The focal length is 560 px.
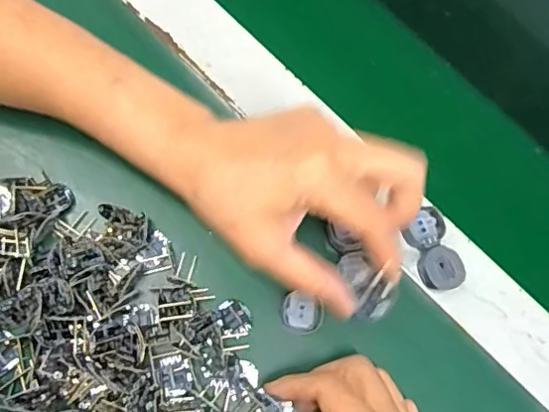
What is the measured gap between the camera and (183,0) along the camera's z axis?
39.6cm

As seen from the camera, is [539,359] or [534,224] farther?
[534,224]

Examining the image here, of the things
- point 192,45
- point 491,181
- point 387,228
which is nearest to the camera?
point 387,228

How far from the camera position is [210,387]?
0.347m

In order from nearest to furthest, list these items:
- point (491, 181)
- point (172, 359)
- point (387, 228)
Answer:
point (387, 228)
point (172, 359)
point (491, 181)

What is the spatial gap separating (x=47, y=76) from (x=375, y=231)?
200 millimetres

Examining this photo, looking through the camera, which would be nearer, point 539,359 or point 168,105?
point 168,105

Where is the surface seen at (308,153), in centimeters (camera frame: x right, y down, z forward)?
(1.6, -2.6, 27.8)

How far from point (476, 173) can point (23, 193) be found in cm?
32.7

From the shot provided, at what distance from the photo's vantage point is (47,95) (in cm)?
31.2

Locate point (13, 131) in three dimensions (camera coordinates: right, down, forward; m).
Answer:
(-0.177, -0.051, 0.366)

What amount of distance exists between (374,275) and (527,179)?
179mm

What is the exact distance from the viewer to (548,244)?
1.382 feet

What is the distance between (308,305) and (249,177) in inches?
4.42

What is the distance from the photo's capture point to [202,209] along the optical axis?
29.6cm

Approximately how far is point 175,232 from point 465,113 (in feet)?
0.767

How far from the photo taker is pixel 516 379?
37.3 cm

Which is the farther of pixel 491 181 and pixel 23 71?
pixel 491 181

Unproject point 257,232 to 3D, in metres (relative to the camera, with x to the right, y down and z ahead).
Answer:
(-0.009, 0.014, 0.296)

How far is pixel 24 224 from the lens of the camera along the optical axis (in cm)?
34.7

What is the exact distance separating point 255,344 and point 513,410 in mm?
172

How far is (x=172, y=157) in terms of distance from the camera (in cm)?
30.4

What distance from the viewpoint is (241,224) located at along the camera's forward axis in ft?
0.961
